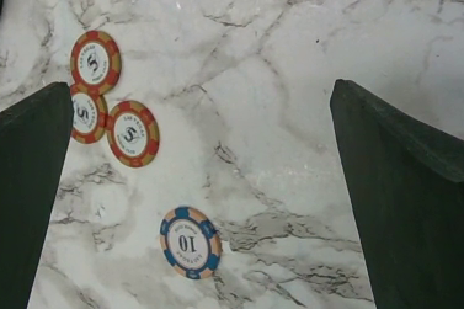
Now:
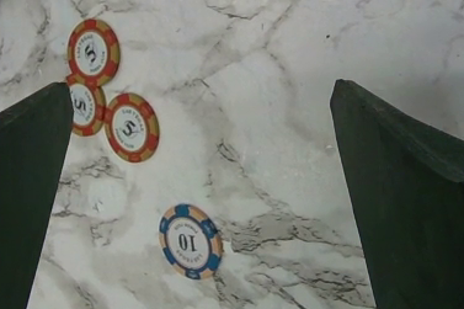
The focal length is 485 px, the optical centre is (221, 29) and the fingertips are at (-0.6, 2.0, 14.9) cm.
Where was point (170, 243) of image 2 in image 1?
[171, 245]
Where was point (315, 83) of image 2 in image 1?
[306, 85]
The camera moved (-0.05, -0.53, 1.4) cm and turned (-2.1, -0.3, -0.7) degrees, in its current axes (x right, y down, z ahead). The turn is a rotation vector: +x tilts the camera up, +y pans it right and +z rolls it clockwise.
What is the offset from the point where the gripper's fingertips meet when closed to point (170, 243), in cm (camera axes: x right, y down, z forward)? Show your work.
In image 1: (171, 245)
Lens distortion: small
Without the rotation = (171, 245) rotated by (2.1, 0.3, 0.7) degrees = (172, 223)
Parallax in y = 223 - 243 = -20 px
Pixels from centre = 223 - 29 = 194 px
Depth = (focal length * move down - pixels from centre * move ahead) / parallax = (485 * (-0.53) - 194 * 1.4) / (-20) = (-257.05 - 271.6) / (-20) = -528.65 / (-20) = 26.4 cm
Right of the camera = (x - centre x) * depth / focal length = (170 - 221) * 26.4 / 485 = -2.8 cm
Down from the camera = (y - centre y) * depth / focal length = (243 - 29) * 26.4 / 485 = 11.6 cm
Offset = (right, down, depth) - fingertips = (-2.8, 11.6, 26.4) - (-0.6, 2.0, 14.9) = (-2.2, 9.6, 11.5) cm
Between the fingers? no
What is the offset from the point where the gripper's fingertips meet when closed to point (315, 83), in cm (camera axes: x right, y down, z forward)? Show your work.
In image 1: (306, 85)
Lens distortion: small
Without the rotation = (306, 85) rotated by (2.1, 0.3, 0.7) degrees = (308, 68)
Parallax in y = 68 - 83 = -15 px
Pixels from centre = 68 - 29 = 39 px
Depth = (focal length * move down - pixels from centre * move ahead) / parallax = (485 * (-0.53) - 39 * 1.4) / (-15) = (-257.05 - 54.6) / (-15) = -311.65 / (-15) = 20.8 cm
Right of the camera = (x - centre x) * depth / focal length = (315 - 221) * 20.8 / 485 = 4.0 cm
Down from the camera = (y - centre y) * depth / focal length = (83 - 29) * 20.8 / 485 = 2.3 cm
Offset = (right, down, depth) - fingertips = (4.0, 2.3, 20.8) - (-0.6, 2.0, 14.9) = (4.6, 0.3, 5.9) cm
Between the fingers? no
